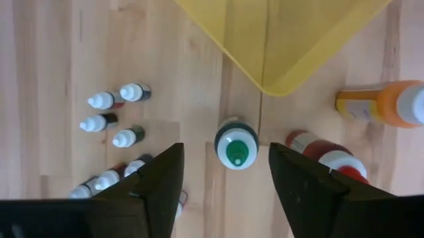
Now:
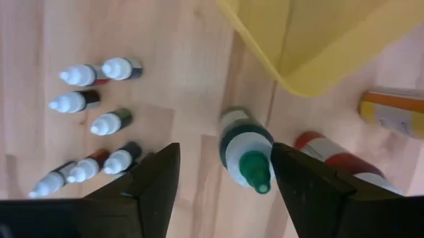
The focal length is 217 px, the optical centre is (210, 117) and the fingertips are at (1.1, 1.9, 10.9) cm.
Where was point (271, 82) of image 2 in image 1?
[259, 92]
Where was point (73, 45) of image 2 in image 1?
[95, 77]
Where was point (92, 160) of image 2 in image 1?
[113, 171]
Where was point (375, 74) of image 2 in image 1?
[345, 75]
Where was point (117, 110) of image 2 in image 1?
[132, 127]
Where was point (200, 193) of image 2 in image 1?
[208, 196]
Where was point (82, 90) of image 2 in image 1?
[103, 113]
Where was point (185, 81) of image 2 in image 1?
[187, 98]
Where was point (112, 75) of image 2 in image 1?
[128, 97]
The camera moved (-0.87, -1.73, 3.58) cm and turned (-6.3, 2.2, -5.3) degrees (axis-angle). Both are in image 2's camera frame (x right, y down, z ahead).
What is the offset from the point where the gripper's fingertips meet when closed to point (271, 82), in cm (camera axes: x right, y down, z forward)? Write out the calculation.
Match in image 1: (259, 92)
Lens distortion: small
Without the rotation = (259, 92) rotated by (6.3, -2.2, 5.3) degrees = (254, 72)
Disparity in x = 254 - 271 = -17 px
Pixels from centre = 254 - 210 = 44 px
Depth = (focal length * move right - pixels from centre * move ahead) / disparity = (217 * (-0.87) - 44 * 3.58) / (-17) = (-188.79 - 157.52) / (-17) = -346.31 / (-17) = 20.4 cm
Right of the camera = (x - centre x) * depth / focal length = (271 - 210) * 20.4 / 217 = 5.7 cm
Down from the camera = (y - centre y) * depth / focal length = (82 - 117) * 20.4 / 217 = -3.3 cm
Offset = (right, down, depth) - fingertips = (5.7, -3.3, 20.4) - (1.1, 1.9, 10.9) = (4.6, -5.2, 9.5) cm
Would the fingertips close on that exact spot? no
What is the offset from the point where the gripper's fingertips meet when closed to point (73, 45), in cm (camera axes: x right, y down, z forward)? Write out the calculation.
Match in image 1: (95, 77)
Lens distortion: small
Without the rotation = (95, 77) rotated by (6.3, -2.2, 5.3) degrees = (86, 39)
Disparity in x = 86 - 73 = 13 px
Pixels from centre = 86 - 210 = -124 px
Depth = (focal length * move right - pixels from centre * move ahead) / disparity = (217 * (-0.87) - (-124) * 3.58) / 13 = (-188.79 - (-443.92)) / 13 = 255.13 / 13 = 19.6 cm
Right of the camera: about -12.5 cm
Down from the camera: about -6.6 cm
Offset = (right, down, depth) - fingertips = (-12.5, -6.6, 19.6) - (1.1, 1.9, 10.9) = (-13.6, -8.5, 8.7) cm
Would the fingertips close on that exact spot? no
